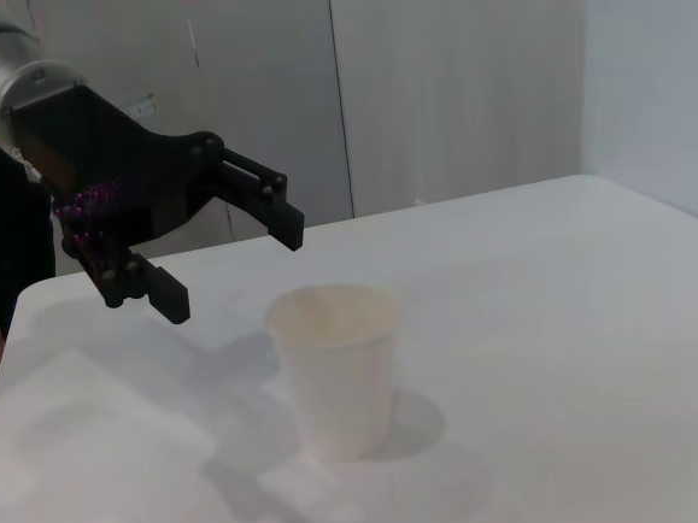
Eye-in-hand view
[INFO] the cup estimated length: 0.099 m
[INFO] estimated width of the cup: 0.060 m
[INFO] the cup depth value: 0.375 m
